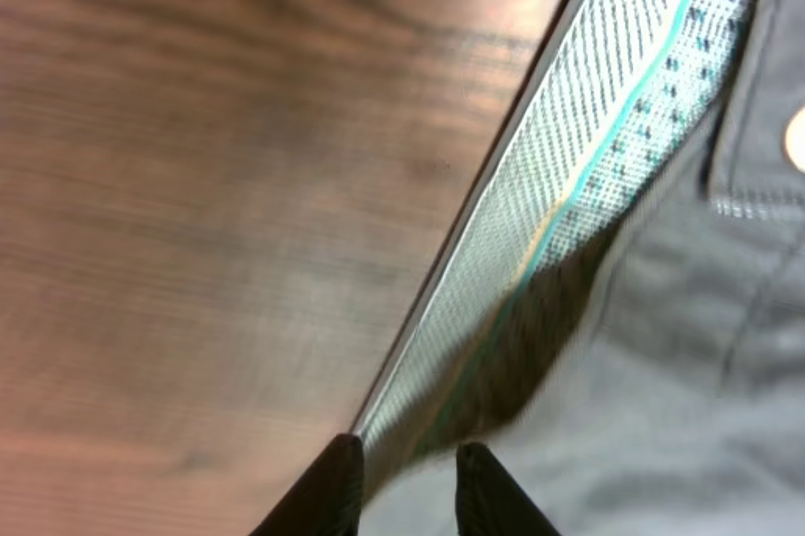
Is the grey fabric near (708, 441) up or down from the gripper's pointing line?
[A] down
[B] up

[A]

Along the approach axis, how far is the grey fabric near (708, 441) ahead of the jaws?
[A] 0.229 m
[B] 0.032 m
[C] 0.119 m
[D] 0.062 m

[D]

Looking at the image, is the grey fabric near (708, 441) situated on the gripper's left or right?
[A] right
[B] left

[A]

